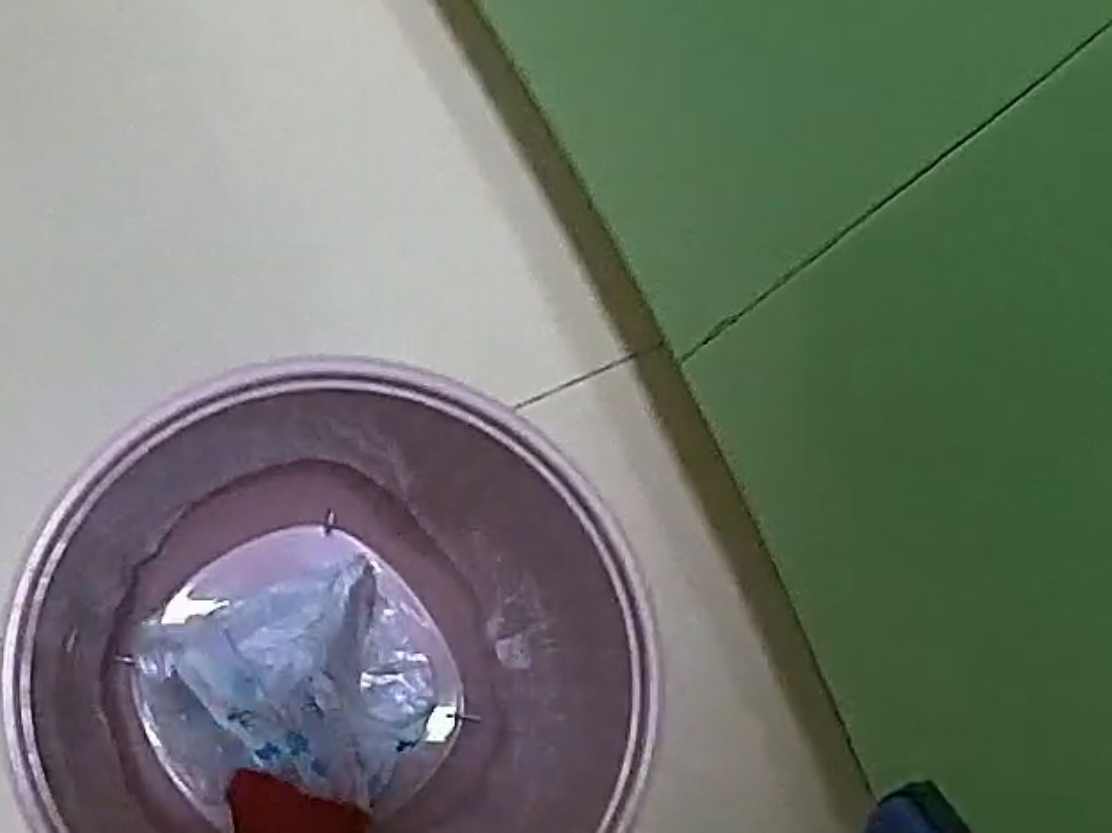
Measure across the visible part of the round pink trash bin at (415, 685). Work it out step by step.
Actual size: about 20.8 cm
Endpoints: (2, 685), (656, 685)
Apparent size = 656 - 2 = 654 px
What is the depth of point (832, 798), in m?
0.56
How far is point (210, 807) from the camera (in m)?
0.46
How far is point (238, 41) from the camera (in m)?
0.59
